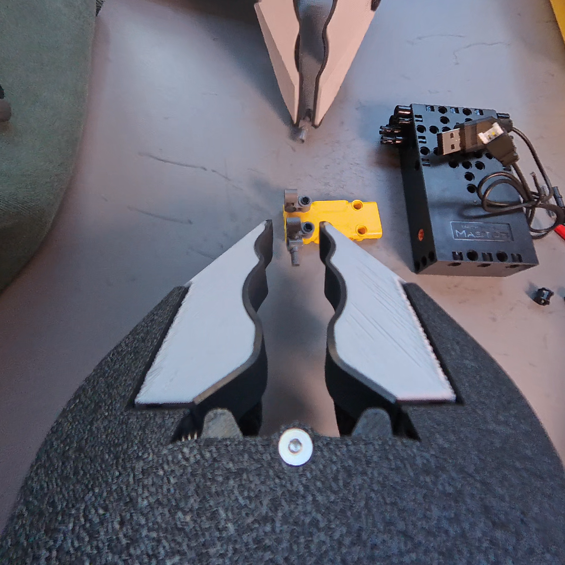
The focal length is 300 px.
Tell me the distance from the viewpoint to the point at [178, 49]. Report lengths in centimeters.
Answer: It's roughly 20.4 cm from the lens.
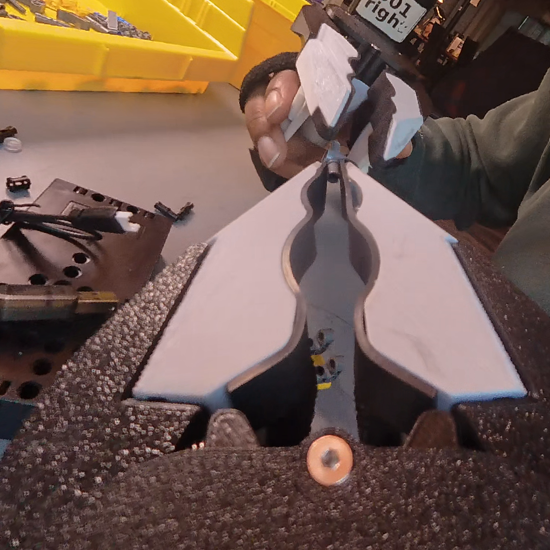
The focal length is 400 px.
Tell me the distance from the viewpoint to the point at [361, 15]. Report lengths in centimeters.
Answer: It's roughly 23.8 cm from the lens.
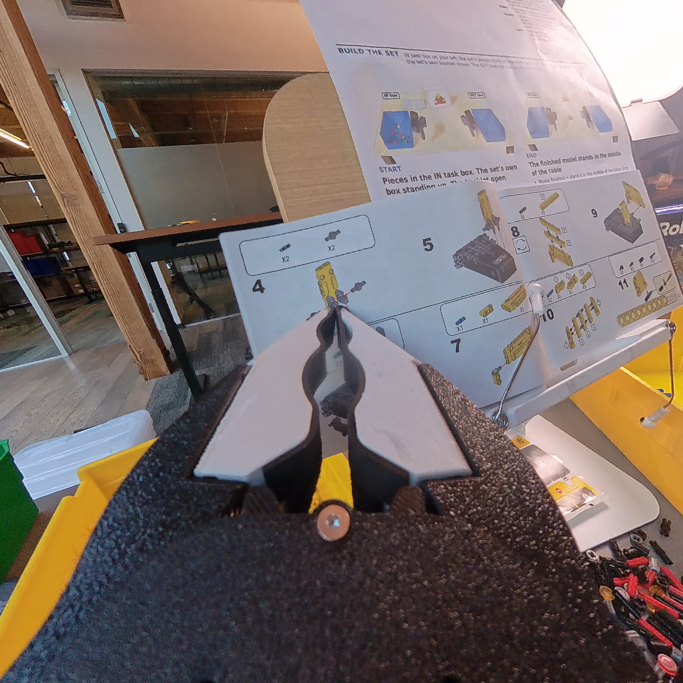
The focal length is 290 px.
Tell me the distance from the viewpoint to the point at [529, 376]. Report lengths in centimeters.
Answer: It's roughly 16.8 cm from the lens.
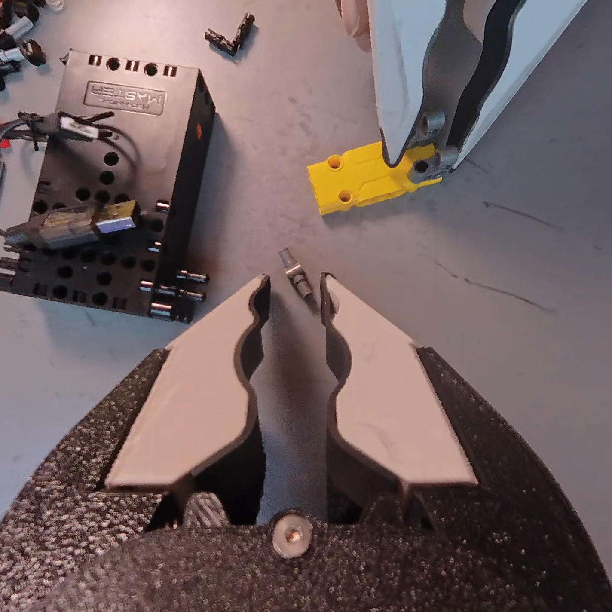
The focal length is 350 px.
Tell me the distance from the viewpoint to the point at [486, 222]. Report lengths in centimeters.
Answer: It's roughly 15.9 cm from the lens.
